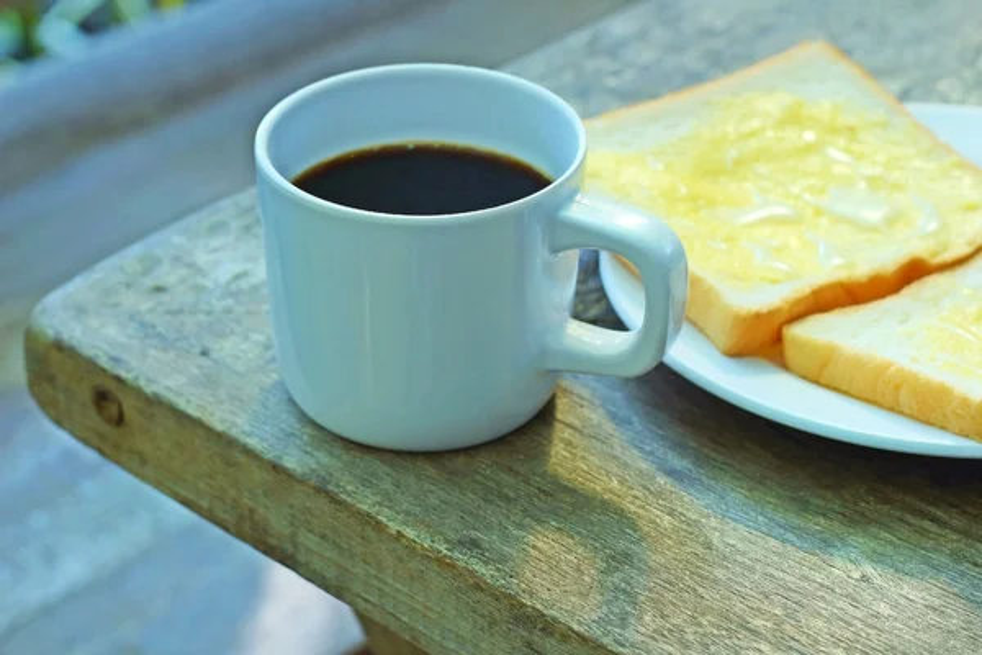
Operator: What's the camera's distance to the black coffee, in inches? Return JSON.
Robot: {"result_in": 19.5}
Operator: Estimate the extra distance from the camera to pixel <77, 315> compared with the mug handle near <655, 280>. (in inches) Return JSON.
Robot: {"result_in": 3.4}
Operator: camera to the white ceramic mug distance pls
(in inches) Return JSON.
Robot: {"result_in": 17.9}
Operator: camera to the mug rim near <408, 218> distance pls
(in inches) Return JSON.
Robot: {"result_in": 17.5}
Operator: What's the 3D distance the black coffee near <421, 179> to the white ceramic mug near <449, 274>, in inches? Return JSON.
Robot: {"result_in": 1.9}
